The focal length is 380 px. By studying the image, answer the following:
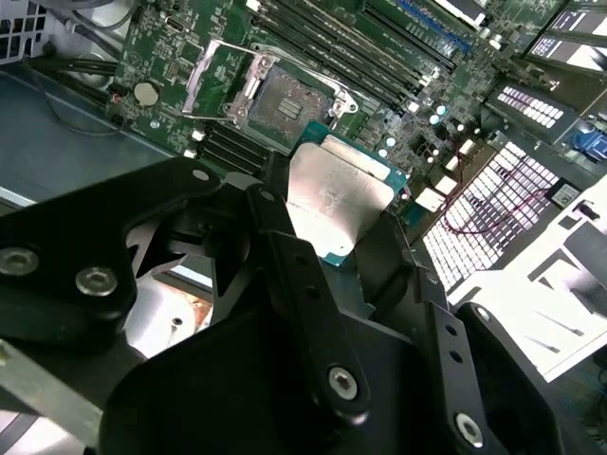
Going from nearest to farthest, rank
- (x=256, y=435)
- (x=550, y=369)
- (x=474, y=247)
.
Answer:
(x=256, y=435)
(x=474, y=247)
(x=550, y=369)

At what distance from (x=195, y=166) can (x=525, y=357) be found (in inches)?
4.22

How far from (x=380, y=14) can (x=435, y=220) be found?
179 millimetres

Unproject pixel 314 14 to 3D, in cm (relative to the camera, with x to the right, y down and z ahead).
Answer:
(0.9, -16.2, 28.8)

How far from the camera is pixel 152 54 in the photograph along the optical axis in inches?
12.16

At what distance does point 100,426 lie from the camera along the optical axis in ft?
0.174

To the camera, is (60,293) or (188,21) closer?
(60,293)

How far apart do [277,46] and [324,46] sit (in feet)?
0.126

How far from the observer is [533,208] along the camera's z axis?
23.7cm

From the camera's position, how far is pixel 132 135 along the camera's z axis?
0.340 meters

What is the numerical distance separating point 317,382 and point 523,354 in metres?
0.070

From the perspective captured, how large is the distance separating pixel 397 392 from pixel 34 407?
2.60 inches

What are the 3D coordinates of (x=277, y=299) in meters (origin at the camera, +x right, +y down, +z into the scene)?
(-0.005, 0.016, 0.080)

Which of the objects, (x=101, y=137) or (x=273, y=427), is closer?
(x=273, y=427)

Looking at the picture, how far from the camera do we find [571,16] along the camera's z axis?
0.289m

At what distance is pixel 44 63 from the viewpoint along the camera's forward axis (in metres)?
0.317

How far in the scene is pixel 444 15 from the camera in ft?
0.943

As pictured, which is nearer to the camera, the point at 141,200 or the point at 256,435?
the point at 256,435

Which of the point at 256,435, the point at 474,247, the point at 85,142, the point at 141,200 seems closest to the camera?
the point at 256,435

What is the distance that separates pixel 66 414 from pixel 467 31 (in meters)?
0.273

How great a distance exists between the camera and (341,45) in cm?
30.0

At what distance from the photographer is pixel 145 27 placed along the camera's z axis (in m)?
0.299

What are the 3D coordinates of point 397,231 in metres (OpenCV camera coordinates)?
(0.037, 0.003, 0.146)
